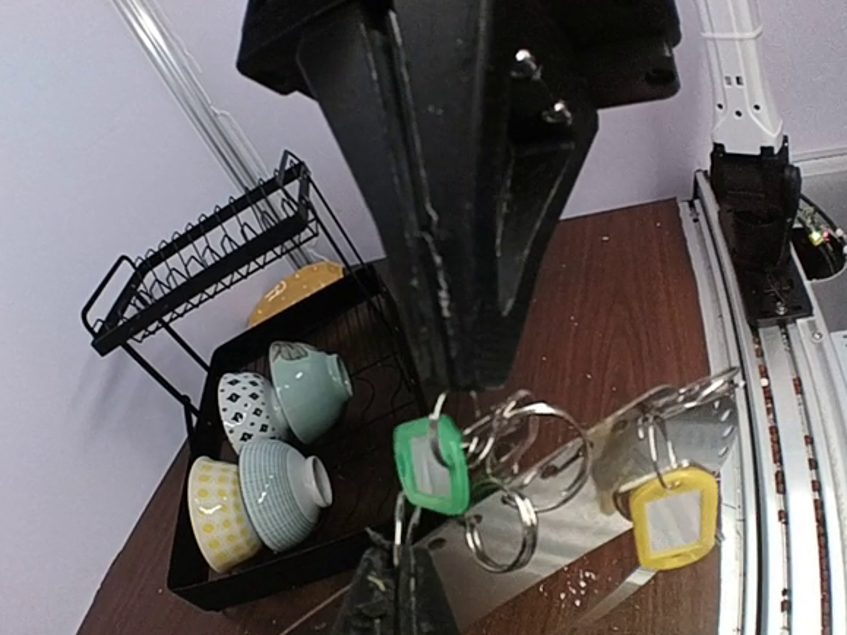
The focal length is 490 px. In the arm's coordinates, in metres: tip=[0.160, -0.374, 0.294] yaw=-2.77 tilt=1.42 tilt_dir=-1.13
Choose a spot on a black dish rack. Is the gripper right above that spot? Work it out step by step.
Black dish rack: pixel (360, 466)
Where the gripper would land: below the picture
Error right in the picture ≈ -0.177 m
Error up in the picture ≈ 0.276 m
Picture right, in the arm's axes = (cos(yaw), sin(yaw)) = (cos(-2.77), sin(-2.77)) = (-0.932, -0.363)
Picture up, in the arm's axes = (-sin(yaw), cos(yaw)) = (0.363, -0.932)
Move = error right × picture right + error up × picture up = -0.177 × (-0.932, -0.363) + 0.276 × (0.363, -0.932) = (0.265, -0.193) m
Target = tip + move = (0.160, -0.374) + (0.265, -0.193) = (0.425, -0.567) m
Length of the move = √(0.265² + (-0.193)²) = 0.328 m
Lined up (within 0.02 m)? 0.328 ≥ 0.02, so no
